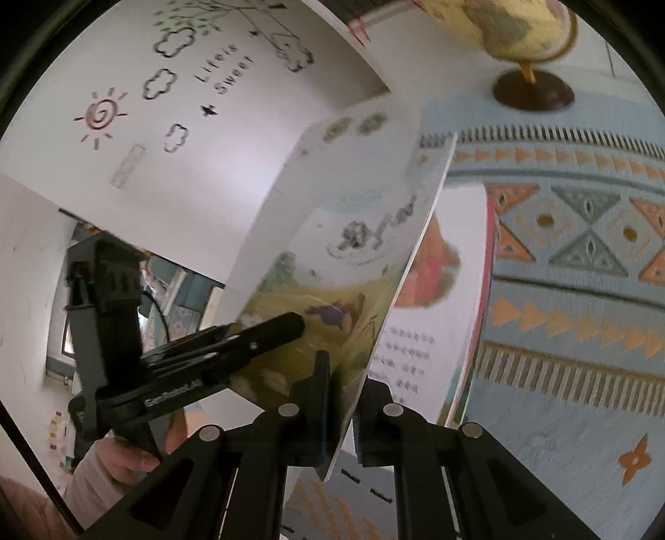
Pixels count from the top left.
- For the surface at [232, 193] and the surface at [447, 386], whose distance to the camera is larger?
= surface at [232, 193]
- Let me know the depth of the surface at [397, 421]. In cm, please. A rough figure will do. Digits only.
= 7
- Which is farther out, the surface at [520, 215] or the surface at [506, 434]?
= surface at [520, 215]
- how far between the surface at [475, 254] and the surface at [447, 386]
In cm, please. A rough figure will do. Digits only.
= 13
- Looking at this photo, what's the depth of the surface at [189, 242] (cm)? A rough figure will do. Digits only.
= 122
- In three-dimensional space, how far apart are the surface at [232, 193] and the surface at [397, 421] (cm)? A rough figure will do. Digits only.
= 152
